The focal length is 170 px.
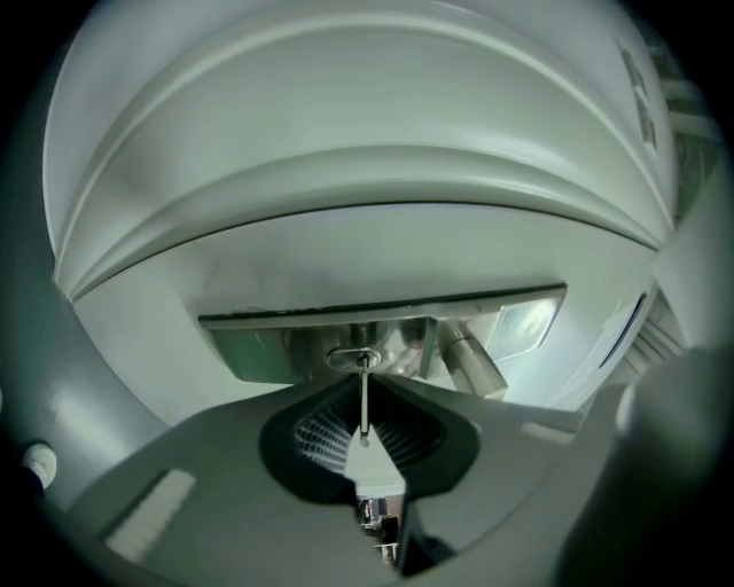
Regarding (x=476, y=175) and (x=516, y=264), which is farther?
(x=516, y=264)

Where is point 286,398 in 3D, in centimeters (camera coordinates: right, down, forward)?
(-3.4, 4.6, 6.5)

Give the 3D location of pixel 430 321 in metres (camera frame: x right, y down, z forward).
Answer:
(0.043, 0.019, 0.110)

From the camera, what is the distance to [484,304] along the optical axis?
0.098 meters

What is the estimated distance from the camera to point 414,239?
0.282 ft

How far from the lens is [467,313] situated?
0.098 m

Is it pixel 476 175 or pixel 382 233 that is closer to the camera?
pixel 476 175

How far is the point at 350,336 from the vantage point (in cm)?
11.4

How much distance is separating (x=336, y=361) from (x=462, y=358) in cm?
9.3

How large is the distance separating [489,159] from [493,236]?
40 millimetres

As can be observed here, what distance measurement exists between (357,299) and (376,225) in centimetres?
4.8

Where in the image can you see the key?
[365, 405]

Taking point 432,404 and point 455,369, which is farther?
point 455,369

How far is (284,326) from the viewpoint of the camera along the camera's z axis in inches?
4.35

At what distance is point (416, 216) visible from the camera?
80 millimetres

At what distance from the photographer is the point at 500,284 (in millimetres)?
95

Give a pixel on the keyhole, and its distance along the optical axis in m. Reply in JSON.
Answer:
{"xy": [353, 358], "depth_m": 0.120}

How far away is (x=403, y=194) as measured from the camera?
0.075 meters

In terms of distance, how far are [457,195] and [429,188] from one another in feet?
0.049
